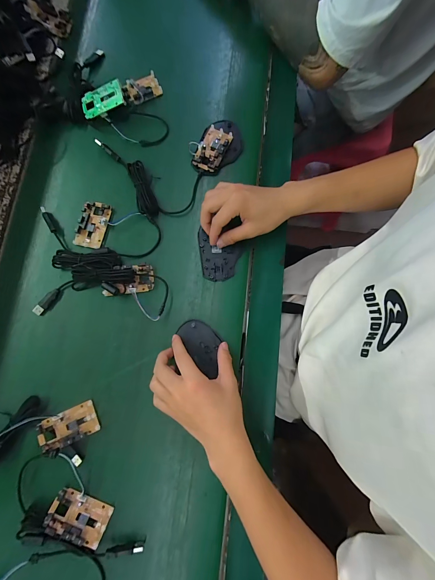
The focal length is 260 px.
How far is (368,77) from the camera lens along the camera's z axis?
59.0 centimetres

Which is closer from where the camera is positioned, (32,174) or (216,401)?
(216,401)

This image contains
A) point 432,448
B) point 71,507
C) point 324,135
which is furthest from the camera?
point 324,135

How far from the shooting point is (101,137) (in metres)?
0.467

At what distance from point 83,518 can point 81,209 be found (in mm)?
459

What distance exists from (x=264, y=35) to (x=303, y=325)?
588 millimetres

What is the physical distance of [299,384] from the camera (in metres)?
0.416

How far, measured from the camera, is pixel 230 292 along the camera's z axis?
412mm

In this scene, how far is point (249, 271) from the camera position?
0.419 m

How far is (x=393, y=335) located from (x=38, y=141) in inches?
24.57

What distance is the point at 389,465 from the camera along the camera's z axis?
0.224 metres

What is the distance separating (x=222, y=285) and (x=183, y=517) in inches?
13.08

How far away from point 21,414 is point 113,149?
451mm

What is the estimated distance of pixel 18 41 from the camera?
0.486 meters

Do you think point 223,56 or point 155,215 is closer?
point 155,215

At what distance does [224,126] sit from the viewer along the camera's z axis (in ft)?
1.514

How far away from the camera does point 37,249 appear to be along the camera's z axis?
430 millimetres

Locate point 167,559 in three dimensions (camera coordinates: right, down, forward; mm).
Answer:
(-68, 366, 347)

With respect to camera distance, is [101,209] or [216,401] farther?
[101,209]

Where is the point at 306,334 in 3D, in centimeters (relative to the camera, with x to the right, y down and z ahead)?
(14.3, 7.2, 40.9)

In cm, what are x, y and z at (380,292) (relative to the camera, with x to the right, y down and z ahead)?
(16.9, 0.2, 26.5)

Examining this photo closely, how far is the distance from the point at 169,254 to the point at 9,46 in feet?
1.713

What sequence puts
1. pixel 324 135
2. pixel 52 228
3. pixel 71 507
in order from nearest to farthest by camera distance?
pixel 71 507, pixel 52 228, pixel 324 135
